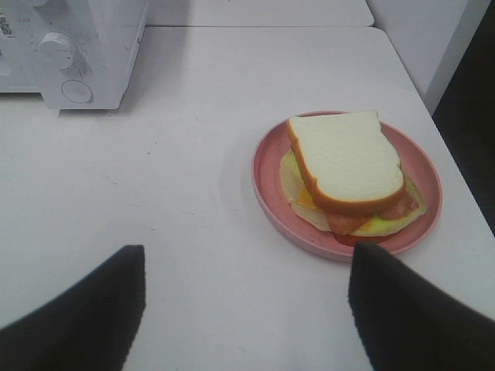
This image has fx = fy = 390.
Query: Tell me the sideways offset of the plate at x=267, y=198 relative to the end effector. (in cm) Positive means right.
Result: 2.8
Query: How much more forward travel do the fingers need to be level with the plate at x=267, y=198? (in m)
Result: 0.287
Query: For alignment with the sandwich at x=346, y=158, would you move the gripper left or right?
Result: right
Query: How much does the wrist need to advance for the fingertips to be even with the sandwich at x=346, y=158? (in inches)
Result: 11.2
